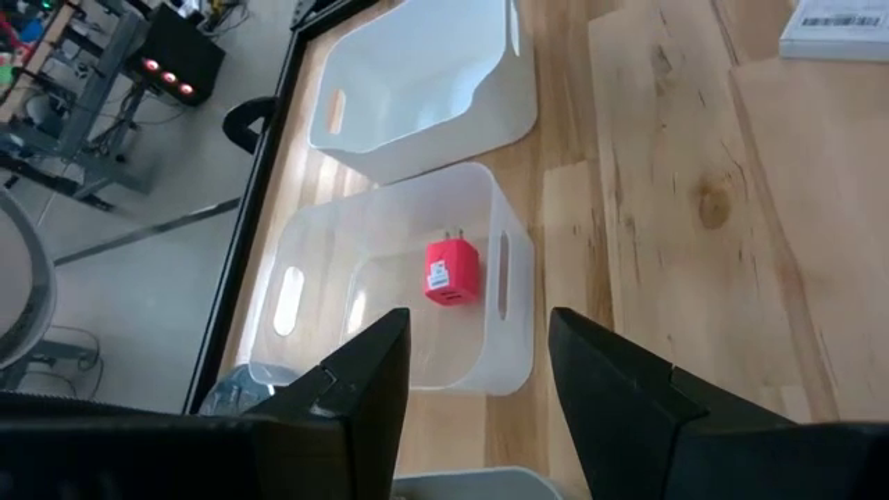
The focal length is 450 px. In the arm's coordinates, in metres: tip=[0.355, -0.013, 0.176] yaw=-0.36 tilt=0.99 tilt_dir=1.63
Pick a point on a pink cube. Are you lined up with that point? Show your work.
Pink cube: at (452, 268)
Spot straight below the gripper: (648, 430)
Error right in the picture ≈ -0.102 m
Error up in the picture ≈ 0.111 m
Picture right, in the arm's axes = (cos(yaw), sin(yaw)) = (cos(-0.36), sin(-0.36)) = (0.936, -0.352)
Picture up, in the arm's axes = (-sin(yaw), cos(yaw)) = (0.352, 0.936)
Move = error right × picture right + error up × picture up = -0.102 × (0.936, -0.352) + 0.111 × (0.352, 0.936) = (-0.056, 0.140) m
Target = tip + move = (0.355, -0.013) + (-0.056, 0.140) = (0.299, 0.127) m
Length of the move = √((-0.056)² + 0.140²) = 0.151 m
Lined up (within 0.02 m)? 0.151 ≥ 0.02, so no
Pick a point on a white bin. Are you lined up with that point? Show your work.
White bin: at (418, 70)
Spot straight below the gripper: (648, 430)
Error right in the picture ≈ -0.147 m
Error up in the picture ≈ 0.364 m
Picture right, in the arm's axes = (cos(yaw), sin(yaw)) = (cos(-0.36), sin(-0.36)) = (0.936, -0.352)
Picture up, in the arm's axes = (-sin(yaw), cos(yaw)) = (0.352, 0.936)
Move = error right × picture right + error up × picture up = -0.147 × (0.936, -0.352) + 0.364 × (0.352, 0.936) = (-0.009, 0.392) m
Target = tip + move = (0.355, -0.013) + (-0.009, 0.392) = (0.346, 0.379) m
Length of the move = √((-0.009)² + 0.392²) = 0.392 m
Lined up (within 0.02 m)? 0.392 ≥ 0.02, so no
